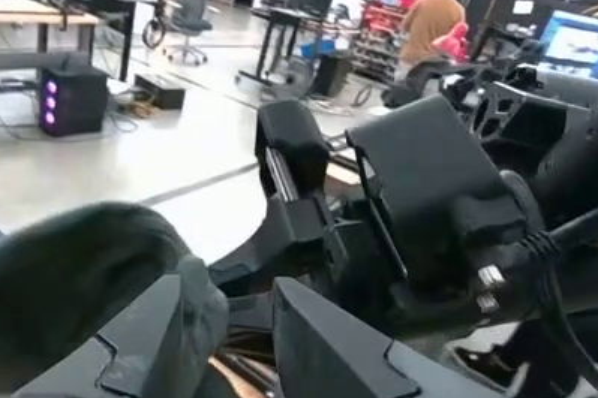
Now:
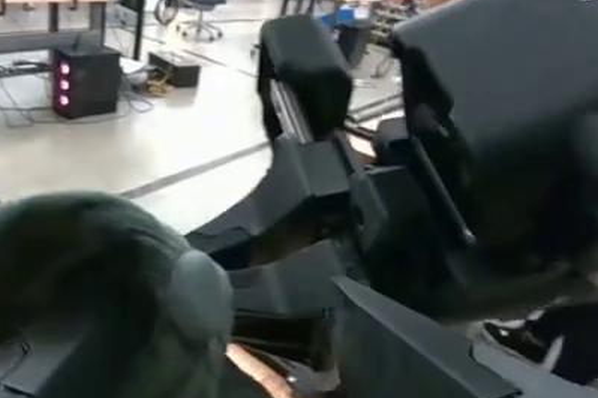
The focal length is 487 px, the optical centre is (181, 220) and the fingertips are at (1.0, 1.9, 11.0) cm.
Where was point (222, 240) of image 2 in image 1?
[229, 274]
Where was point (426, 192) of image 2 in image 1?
[377, 239]
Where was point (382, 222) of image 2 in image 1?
[345, 261]
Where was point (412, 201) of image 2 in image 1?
[367, 246]
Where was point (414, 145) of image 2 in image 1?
[370, 206]
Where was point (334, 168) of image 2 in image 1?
[313, 220]
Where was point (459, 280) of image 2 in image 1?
[399, 304]
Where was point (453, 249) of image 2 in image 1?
[395, 281]
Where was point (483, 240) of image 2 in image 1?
[410, 275]
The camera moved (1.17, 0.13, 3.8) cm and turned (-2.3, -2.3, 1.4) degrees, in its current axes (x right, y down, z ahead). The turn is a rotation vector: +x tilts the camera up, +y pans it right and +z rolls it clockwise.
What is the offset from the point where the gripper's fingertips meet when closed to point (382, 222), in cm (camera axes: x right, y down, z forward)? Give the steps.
In image 1: (345, 261)
Lens distortion: small, but there's too little parallax to triangulate reliably
Estimated depth ≈ 13.8 cm
Right of the camera = (x - centre x) * depth / focal length = (382 - 181) * 13.8 / 487 = 5.7 cm
Down from the camera = (y - centre y) * depth / focal length = (222 - 220) * 13.8 / 487 = 0.1 cm
Offset = (right, down, depth) - fingertips = (5.7, 0.1, 13.8) - (1.0, 1.9, 11.0) = (4.7, -1.8, 2.8) cm
Is that point where the fingertips would close? no
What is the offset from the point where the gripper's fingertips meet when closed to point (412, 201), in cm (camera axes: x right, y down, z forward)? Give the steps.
In image 1: (367, 246)
Lens distortion: too large to triangulate
Estimated depth ≈ 14.0 cm
Right of the camera = (x - centre x) * depth / focal length = (412 - 181) * 14.0 / 487 = 6.6 cm
Down from the camera = (y - centre y) * depth / focal length = (201 - 220) * 14.0 / 487 = -0.5 cm
Offset = (right, down, depth) - fingertips = (6.6, -0.5, 14.0) - (1.0, 1.9, 11.0) = (5.6, -2.4, 3.0) cm
Is that point where the fingertips would close? no
